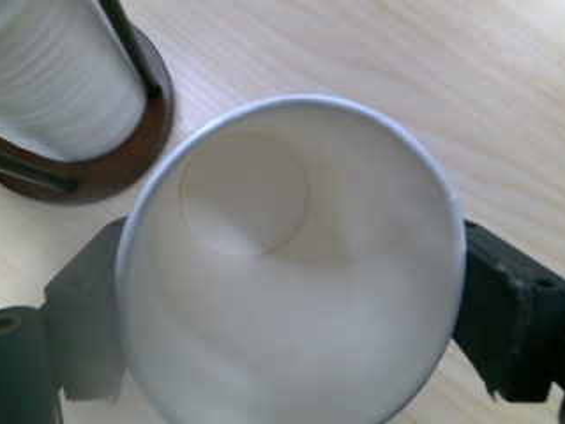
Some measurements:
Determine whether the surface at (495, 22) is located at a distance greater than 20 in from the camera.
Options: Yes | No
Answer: No
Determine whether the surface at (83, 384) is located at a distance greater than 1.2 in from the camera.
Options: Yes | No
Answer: Yes
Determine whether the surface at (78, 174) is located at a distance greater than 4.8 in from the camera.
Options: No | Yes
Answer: Yes
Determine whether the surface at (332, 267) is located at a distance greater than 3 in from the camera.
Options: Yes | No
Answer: Yes
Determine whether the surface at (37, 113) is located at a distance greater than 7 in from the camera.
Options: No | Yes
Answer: No
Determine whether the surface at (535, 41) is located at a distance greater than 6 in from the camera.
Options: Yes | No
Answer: Yes
